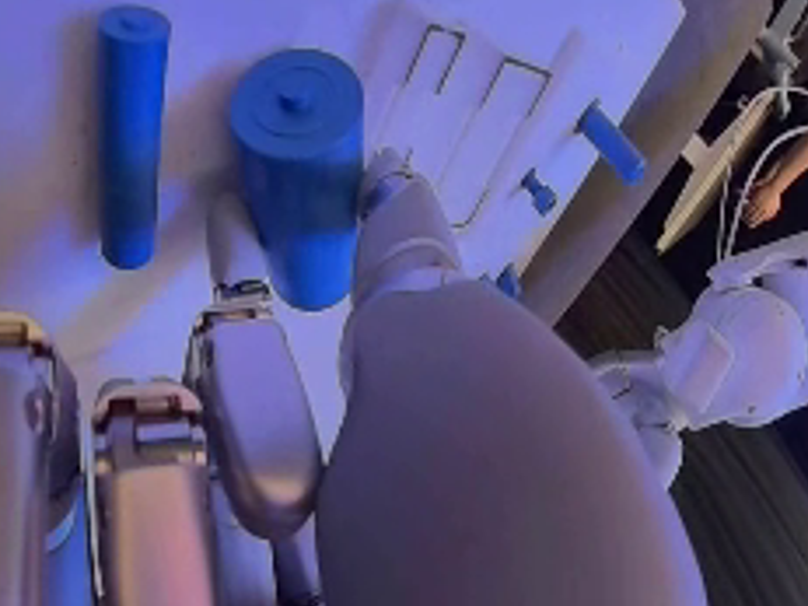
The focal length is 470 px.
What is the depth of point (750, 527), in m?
1.480
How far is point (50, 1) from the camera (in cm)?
7.0
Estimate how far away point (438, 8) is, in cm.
13.6
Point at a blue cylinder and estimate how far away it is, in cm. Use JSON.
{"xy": [134, 36], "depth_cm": 7.6}
